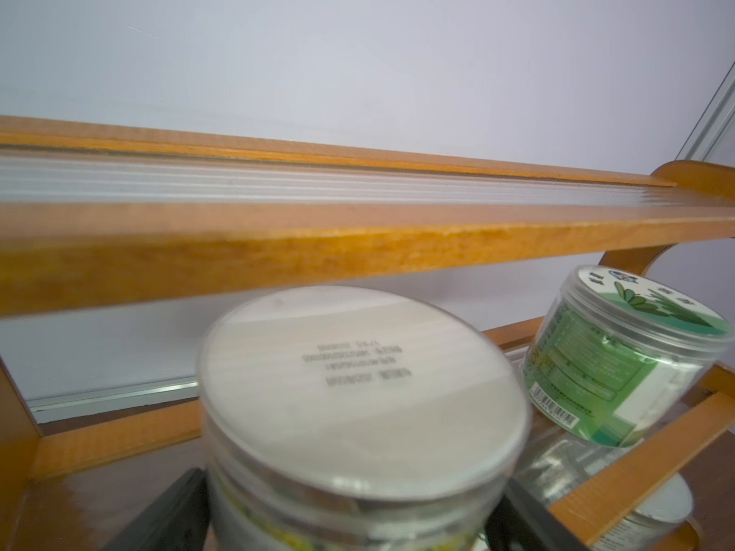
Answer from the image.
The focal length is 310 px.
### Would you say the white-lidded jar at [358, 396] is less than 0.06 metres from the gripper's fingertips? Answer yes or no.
yes

